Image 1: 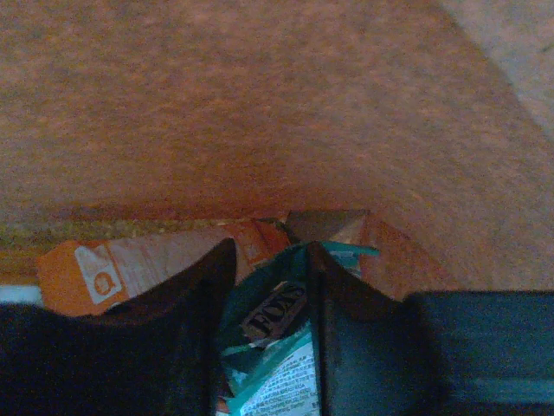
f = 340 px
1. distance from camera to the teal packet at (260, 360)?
The teal packet at (260, 360) sits about 11.3 cm away.
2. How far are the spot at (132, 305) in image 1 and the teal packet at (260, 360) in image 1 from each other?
They're about 5.5 cm apart.
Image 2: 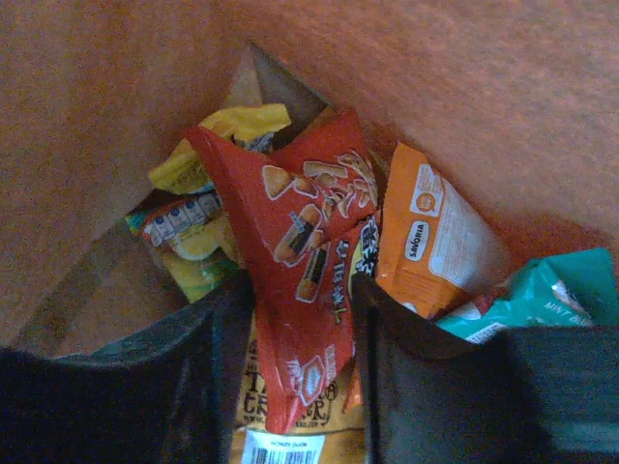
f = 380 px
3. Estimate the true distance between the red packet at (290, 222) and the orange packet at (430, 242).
The distance is about 8.8 cm.
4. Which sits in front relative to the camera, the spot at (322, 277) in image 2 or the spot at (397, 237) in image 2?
The spot at (322, 277) in image 2 is closer to the camera.
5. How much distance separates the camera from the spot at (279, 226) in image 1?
Maybe 22.6 cm.
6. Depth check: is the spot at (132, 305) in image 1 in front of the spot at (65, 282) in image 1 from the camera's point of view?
yep
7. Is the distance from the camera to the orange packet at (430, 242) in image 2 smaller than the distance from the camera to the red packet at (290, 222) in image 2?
nope
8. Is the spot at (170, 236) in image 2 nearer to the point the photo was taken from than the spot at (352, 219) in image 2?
nope
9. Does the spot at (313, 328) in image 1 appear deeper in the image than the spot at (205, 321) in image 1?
yep
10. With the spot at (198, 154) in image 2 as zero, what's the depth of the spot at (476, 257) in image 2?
It's 7.4 cm deeper.
